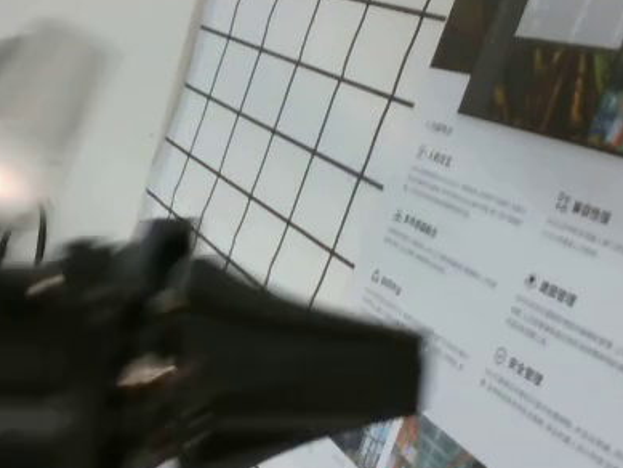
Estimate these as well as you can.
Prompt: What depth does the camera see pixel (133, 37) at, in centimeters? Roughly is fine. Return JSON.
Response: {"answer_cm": 78}

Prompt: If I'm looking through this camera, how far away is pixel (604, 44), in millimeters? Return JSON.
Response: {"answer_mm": 352}

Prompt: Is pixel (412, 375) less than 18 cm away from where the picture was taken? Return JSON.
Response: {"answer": false}

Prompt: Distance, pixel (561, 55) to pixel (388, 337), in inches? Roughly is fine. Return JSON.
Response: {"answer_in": 6}

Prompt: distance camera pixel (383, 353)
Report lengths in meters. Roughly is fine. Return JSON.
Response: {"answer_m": 0.27}

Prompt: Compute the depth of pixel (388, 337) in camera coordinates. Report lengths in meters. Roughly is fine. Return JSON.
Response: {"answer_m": 0.27}

